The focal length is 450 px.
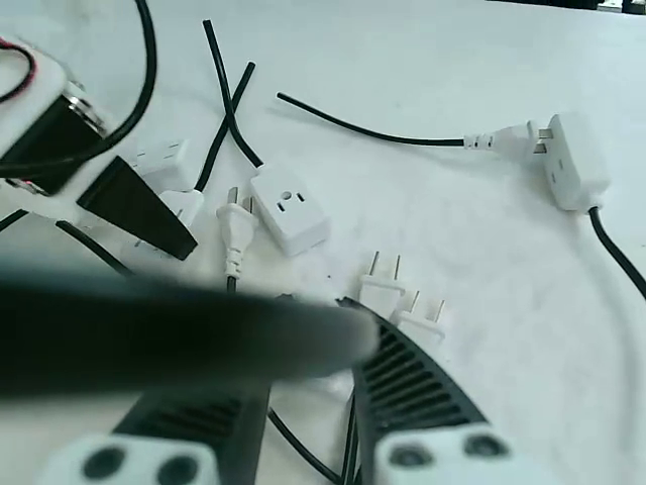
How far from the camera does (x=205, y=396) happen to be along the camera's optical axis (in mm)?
89

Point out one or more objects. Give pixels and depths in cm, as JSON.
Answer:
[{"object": "plug", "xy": [515, 136], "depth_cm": 26.1}, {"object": "socket", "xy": [570, 156], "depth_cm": 24.0}]

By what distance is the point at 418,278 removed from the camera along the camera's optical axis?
0.234 meters

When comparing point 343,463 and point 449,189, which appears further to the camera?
point 449,189

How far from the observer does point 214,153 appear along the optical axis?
286 millimetres

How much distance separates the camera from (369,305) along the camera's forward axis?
0.708 feet

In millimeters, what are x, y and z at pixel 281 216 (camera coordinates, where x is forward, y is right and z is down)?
(237, -27, -14)

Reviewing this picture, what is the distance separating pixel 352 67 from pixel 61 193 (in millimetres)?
226

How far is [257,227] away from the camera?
25.6cm

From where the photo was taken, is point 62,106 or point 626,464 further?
point 626,464

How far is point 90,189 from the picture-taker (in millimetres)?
176

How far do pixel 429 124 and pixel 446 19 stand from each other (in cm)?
11.9

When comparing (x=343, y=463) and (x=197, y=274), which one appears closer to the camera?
(x=343, y=463)

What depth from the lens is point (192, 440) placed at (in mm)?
79

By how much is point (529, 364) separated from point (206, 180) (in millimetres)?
202

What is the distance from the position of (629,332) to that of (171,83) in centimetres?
32.0

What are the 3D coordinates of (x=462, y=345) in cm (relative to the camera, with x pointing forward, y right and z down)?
(21.5, 6.1, 4.8)

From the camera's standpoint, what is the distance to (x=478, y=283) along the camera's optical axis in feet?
0.760
